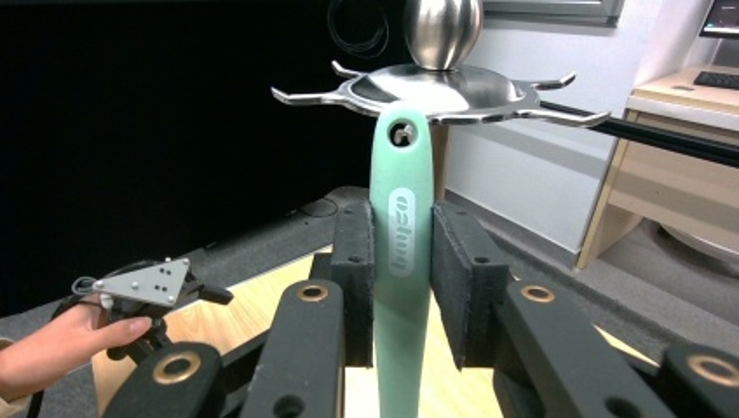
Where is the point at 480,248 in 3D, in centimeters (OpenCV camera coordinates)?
(2.3, 0.8, 7.9)

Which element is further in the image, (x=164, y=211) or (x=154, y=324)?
(x=164, y=211)

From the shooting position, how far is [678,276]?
1.566 m

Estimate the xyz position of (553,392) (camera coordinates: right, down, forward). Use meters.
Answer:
(0.025, 0.025, 0.051)

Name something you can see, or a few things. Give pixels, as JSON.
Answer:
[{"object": "hooks", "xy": [300, 94]}]

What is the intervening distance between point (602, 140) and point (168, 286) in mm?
1443

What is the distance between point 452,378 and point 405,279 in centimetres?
43.0

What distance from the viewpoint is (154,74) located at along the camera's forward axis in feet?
3.934

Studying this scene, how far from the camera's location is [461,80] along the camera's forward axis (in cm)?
14.8

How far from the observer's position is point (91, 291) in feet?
1.160

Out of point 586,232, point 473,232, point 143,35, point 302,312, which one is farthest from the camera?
point 586,232

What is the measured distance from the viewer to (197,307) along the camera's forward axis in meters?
0.585

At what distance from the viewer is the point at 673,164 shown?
1219 mm

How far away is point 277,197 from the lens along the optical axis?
1.699 m

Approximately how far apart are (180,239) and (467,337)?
161.2 centimetres

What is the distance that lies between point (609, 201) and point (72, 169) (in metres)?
1.850

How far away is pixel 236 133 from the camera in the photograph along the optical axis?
145.0cm

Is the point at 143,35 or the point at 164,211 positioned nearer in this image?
the point at 143,35
